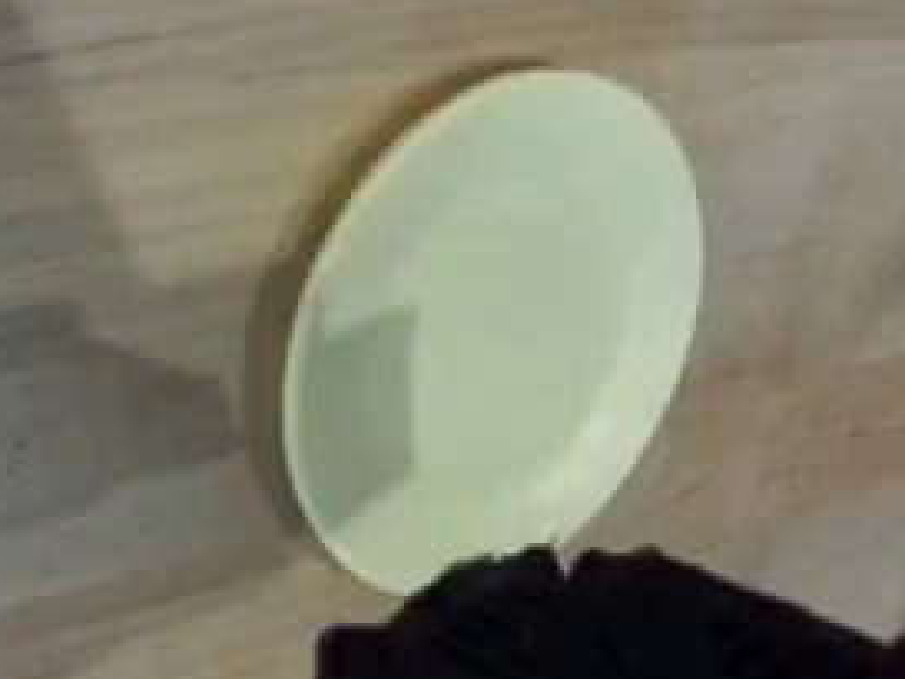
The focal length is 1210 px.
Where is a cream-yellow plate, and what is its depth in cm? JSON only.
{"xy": [492, 326], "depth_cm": 25.7}
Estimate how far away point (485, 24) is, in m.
0.229
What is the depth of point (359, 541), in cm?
25.6
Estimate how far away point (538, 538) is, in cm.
28.6
